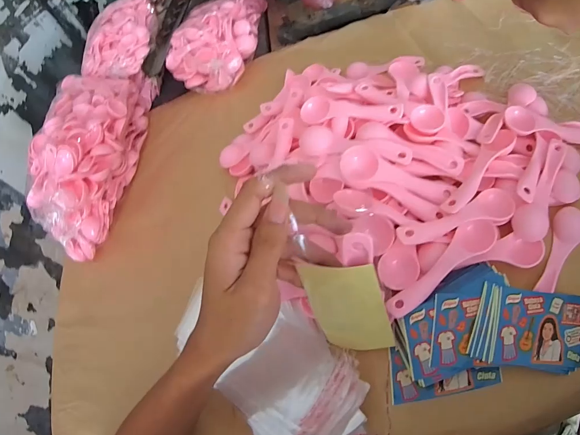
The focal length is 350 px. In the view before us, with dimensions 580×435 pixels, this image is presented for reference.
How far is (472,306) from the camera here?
0.247m

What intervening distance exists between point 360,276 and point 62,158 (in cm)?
40.8

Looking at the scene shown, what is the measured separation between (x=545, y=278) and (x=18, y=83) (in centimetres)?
145.6

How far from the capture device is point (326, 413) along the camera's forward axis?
245 millimetres

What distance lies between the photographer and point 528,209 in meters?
0.257

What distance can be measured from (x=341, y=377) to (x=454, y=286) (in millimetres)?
116

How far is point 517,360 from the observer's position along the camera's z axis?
213 mm

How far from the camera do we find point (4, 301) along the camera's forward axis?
2.441 feet

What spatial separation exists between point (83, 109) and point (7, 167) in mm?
681

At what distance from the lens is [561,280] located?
0.230 m

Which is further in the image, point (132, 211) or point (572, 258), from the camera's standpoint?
point (132, 211)

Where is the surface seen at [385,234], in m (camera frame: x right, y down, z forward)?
(0.084, 0.016, 0.303)

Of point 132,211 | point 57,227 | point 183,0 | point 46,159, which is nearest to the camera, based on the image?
point 46,159

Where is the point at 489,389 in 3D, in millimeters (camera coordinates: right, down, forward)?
(159, 141, 225)

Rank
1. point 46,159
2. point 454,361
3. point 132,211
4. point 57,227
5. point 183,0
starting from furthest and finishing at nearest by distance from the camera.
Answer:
point 183,0 > point 132,211 > point 57,227 > point 46,159 > point 454,361

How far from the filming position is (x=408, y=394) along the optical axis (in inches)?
9.98

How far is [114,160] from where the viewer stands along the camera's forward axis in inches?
18.18

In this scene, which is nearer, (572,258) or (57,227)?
(572,258)

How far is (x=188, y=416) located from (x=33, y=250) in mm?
957

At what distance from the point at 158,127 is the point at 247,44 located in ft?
0.721

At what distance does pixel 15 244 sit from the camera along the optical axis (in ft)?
2.734

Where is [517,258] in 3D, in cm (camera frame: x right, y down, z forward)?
(19.2, 3.9, 25.4)

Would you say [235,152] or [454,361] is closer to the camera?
[454,361]
